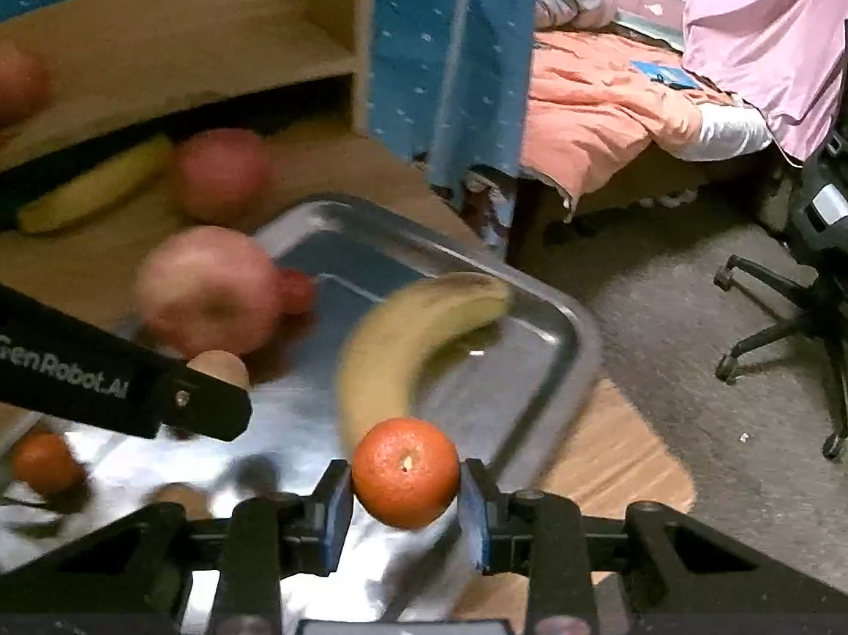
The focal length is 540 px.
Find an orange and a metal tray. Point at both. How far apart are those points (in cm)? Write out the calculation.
Orange: at (404, 467), depth ≈ 13.3 cm
Metal tray: at (510, 388), depth ≈ 25.3 cm
Gap in the image plane ≈ 5.1 cm
Depth gap = 25.3 - 13.3 = 12.0 cm
Distance = √(gap in the image plane² + depth gap²) = √(5.1² + 12.0²) = 13.0 cm
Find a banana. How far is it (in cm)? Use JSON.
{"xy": [392, 341], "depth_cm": 23.1}
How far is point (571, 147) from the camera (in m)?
1.041
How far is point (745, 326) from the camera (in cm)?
132.2
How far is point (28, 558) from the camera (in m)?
0.178
